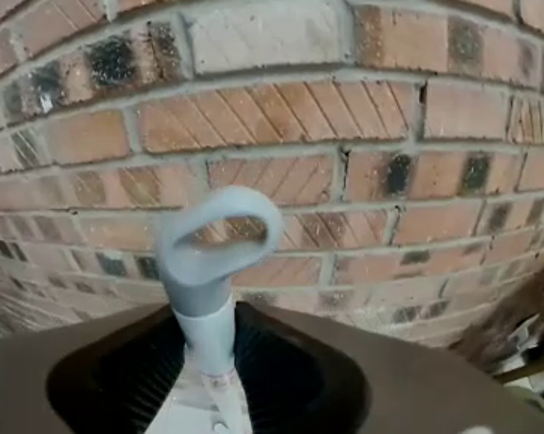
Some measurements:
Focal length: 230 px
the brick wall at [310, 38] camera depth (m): 0.139
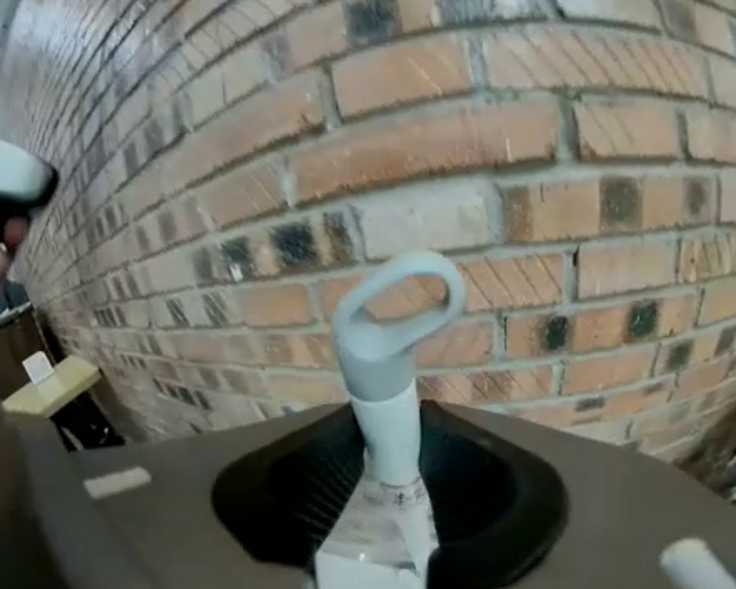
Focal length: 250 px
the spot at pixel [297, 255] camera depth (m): 0.250
